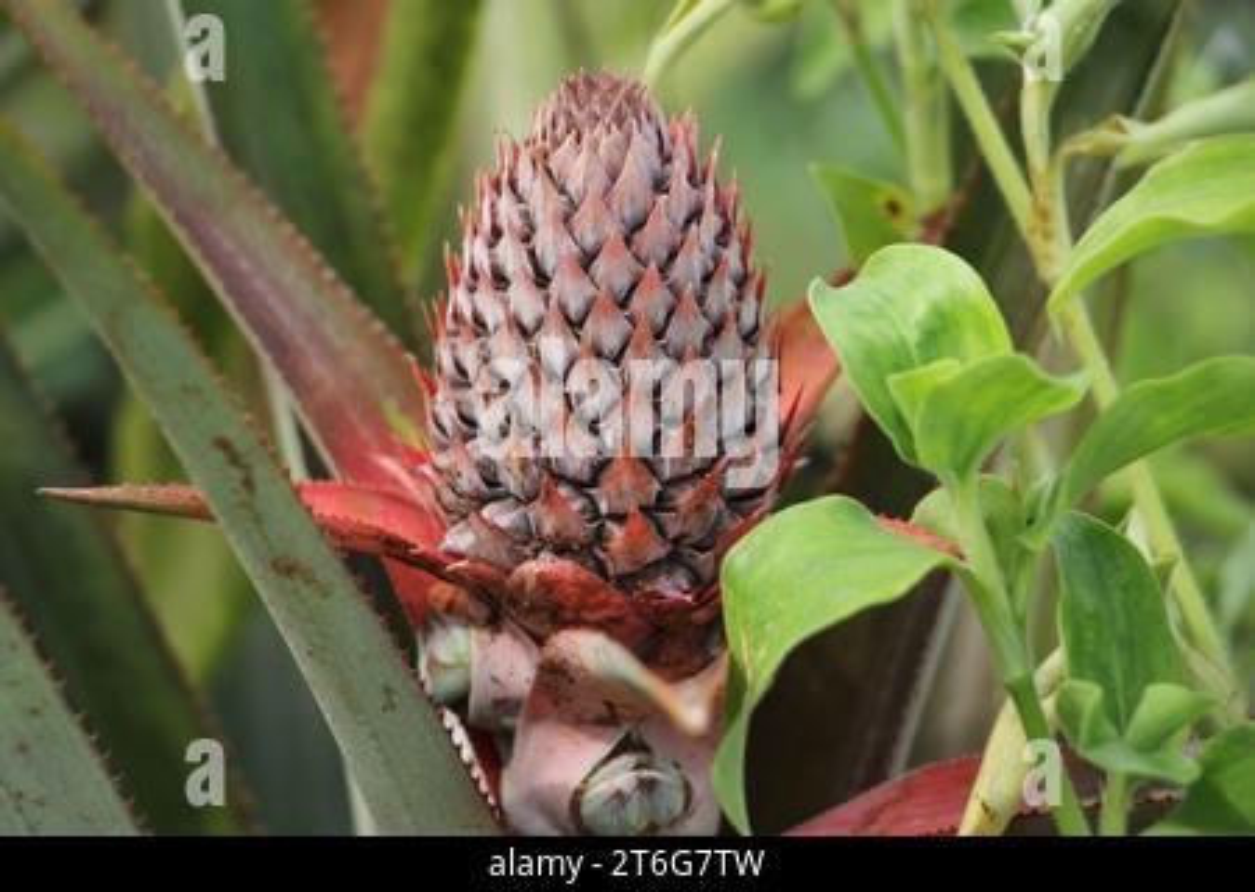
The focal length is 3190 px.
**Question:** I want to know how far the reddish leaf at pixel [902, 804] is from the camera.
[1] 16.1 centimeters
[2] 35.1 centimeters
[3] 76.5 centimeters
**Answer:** 3

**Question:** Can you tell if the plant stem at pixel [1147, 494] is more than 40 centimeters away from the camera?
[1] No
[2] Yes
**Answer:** 2

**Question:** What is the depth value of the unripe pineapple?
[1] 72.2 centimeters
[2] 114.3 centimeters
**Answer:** 1

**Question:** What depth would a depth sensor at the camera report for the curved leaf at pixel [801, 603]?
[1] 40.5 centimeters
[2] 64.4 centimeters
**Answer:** 2

